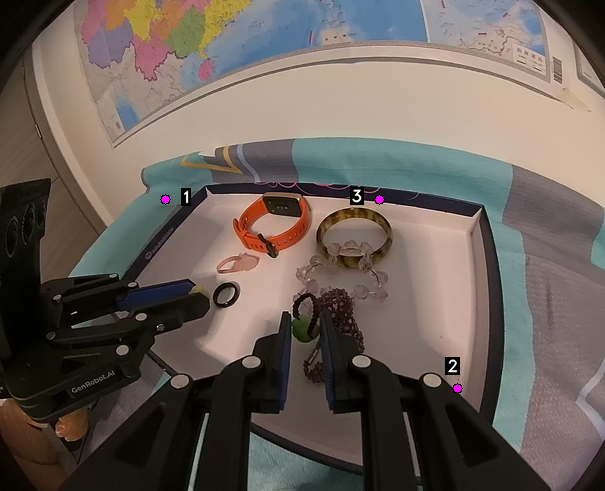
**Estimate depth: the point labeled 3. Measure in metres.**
Close to 0.184 m.

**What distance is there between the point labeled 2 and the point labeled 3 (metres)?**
They're about 0.154 m apart.

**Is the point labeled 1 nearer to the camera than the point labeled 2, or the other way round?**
I'd say the point labeled 2.

